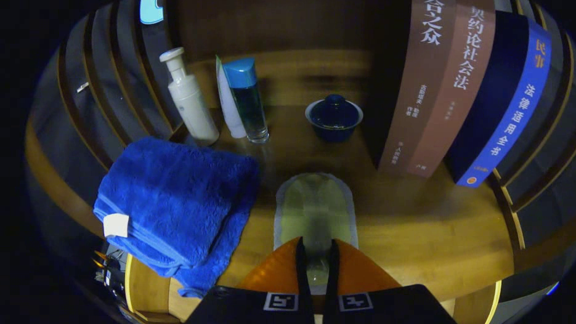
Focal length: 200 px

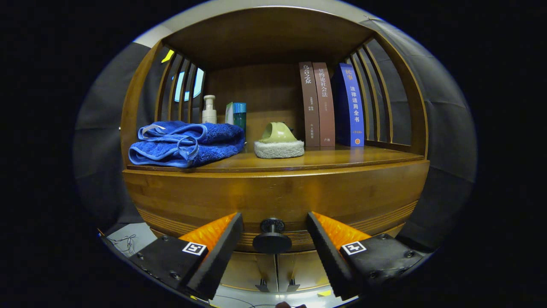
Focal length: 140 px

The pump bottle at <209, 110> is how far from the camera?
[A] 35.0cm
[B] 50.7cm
A
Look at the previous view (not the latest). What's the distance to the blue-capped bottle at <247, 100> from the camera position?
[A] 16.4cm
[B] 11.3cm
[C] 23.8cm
C
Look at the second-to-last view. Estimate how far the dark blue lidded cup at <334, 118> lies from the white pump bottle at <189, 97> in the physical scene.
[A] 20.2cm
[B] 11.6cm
A
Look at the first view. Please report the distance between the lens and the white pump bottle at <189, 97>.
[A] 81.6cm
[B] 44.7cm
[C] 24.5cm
C
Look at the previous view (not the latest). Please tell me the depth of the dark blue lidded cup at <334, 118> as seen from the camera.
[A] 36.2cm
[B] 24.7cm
B
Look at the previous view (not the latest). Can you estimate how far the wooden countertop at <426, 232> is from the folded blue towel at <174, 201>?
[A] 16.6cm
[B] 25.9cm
B
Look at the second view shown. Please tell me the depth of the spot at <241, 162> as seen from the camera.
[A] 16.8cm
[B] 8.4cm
A
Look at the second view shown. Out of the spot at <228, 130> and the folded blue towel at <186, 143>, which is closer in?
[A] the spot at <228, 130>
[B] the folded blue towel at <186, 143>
B
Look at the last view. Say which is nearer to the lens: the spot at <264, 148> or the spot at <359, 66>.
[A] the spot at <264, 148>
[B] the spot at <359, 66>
A
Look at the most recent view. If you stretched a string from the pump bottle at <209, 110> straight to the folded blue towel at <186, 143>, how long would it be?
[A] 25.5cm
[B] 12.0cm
A
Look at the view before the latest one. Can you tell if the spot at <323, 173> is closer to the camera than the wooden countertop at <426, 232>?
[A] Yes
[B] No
B
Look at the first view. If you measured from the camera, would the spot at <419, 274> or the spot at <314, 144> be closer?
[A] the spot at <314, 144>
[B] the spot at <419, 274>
B
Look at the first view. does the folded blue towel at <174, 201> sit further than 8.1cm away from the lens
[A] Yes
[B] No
A
